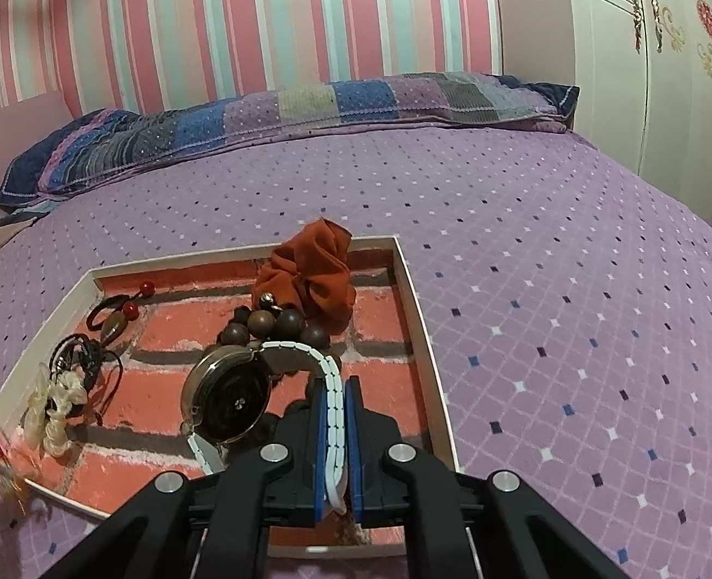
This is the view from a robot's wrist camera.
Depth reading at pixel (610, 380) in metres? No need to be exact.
0.18
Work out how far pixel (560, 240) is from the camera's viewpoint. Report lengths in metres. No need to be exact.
0.33
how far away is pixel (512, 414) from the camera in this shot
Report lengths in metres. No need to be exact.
0.18
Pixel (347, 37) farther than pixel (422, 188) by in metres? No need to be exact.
0.73
